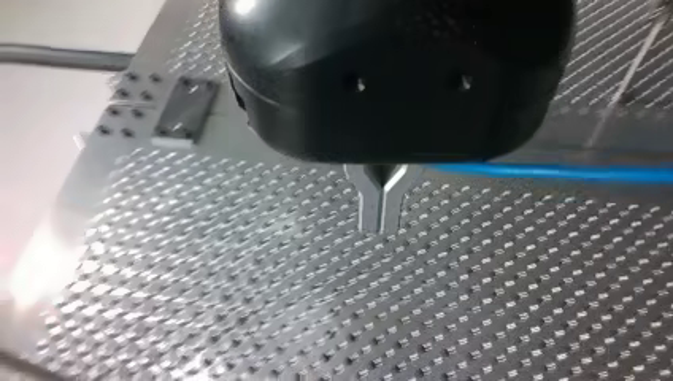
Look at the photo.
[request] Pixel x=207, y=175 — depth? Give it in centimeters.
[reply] roughly 51.9 centimeters
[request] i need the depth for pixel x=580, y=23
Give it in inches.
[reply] roughly 24.4 inches
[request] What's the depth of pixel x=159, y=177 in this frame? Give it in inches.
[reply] roughly 20.5 inches
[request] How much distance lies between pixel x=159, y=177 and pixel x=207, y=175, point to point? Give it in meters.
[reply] roughly 0.052 meters
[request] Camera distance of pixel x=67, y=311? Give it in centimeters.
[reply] roughly 44.4 centimeters
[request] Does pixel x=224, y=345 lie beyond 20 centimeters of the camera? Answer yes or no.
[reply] yes
